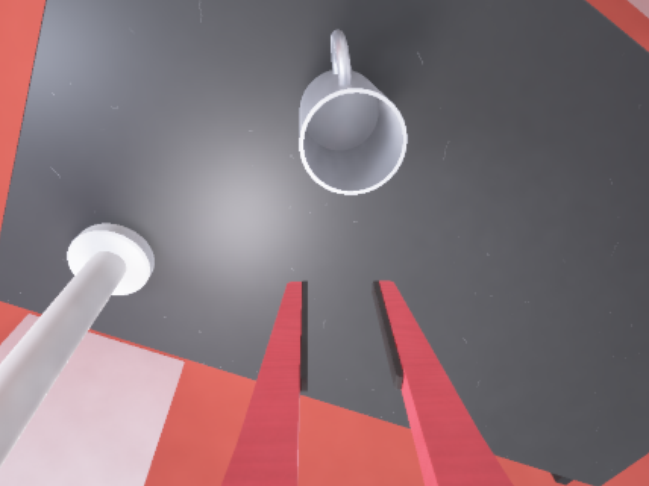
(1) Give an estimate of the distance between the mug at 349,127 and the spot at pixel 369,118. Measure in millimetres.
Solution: Best guess: 22mm.
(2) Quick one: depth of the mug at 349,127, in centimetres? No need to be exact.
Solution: It's 41cm away.
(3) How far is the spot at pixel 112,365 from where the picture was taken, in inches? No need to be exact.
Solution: Roughly 58in.
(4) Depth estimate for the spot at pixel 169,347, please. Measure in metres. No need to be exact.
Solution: I'd say 0.55m.
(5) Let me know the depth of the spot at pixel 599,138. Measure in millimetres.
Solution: The camera is 432mm from the spot at pixel 599,138.
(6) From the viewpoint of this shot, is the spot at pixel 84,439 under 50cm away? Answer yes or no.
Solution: no
